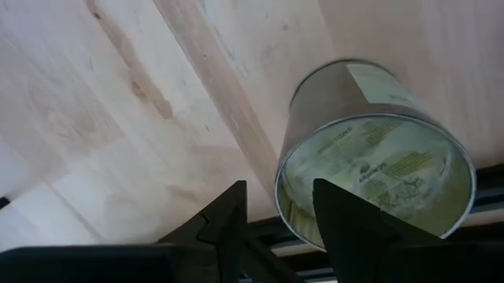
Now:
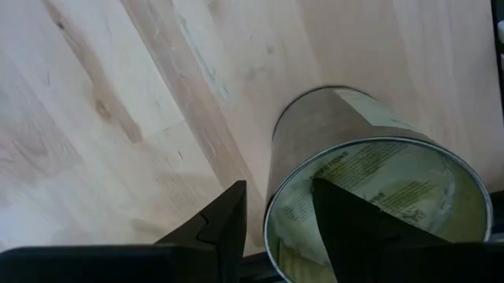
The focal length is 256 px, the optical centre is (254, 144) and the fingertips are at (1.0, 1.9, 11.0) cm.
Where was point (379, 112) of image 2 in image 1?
[383, 87]
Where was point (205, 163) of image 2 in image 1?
[229, 135]
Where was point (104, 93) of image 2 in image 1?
[139, 77]
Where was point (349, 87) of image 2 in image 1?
[364, 60]
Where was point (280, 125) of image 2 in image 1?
[296, 97]
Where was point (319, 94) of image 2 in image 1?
[332, 69]
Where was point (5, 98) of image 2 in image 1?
[59, 82]
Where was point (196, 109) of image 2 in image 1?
[218, 86]
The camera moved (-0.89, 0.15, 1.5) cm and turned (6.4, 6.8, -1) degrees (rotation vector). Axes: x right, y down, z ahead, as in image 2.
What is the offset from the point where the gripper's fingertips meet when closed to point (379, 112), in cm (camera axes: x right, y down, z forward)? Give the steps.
Match in image 1: (383, 87)
Lens distortion: small
With the camera's turn undone = (383, 87) rotated by (-6.4, -6.8, 1) degrees = (346, 120)
Shift in x = 346 - 379 = -33 px
Pixels from centre = 346 - 254 = 92 px
Depth = (focal length · move right - pixels from centre · move ahead) / shift = (256 · (-0.89) - 92 · 1.5) / (-33) = (-227.84 - 138) / (-33) = -365.84 / (-33) = 11.1 cm
Right of the camera = (x - centre x) · depth / focal length = (379 - 254) · 11.1 / 256 = 5.4 cm
Down from the camera = (y - centre y) · depth / focal length = (112 - 144) · 11.1 / 256 = -1.4 cm
From the fingertips = (right, down, depth) - fingertips = (5.4, -1.4, 11.1) - (1.0, 1.9, 11.0) = (4.4, -3.3, 0.1) cm
Would closing now pinch that exact spot? no
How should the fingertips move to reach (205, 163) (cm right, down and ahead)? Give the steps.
Match in image 1: (229, 135)
Lens distortion: small
With the camera's turn undone = (229, 135) rotated by (-6.4, -6.8, 1) degrees = (198, 163)
Shift in x = 198 - 205 = -7 px, too small to triangulate
Depth ≈ 19.5 cm
Right of the camera = (x - centre x) · depth / focal length = (205 - 254) · 19.5 / 256 = -3.7 cm
Down from the camera = (y - centre y) · depth / focal length = (163 - 144) · 19.5 / 256 = 1.4 cm
From the fingertips = (right, down, depth) - fingertips = (-3.7, 1.4, 19.5) - (1.0, 1.9, 11.0) = (-4.7, -0.5, 8.5) cm
Would closing now pinch that exact spot? no
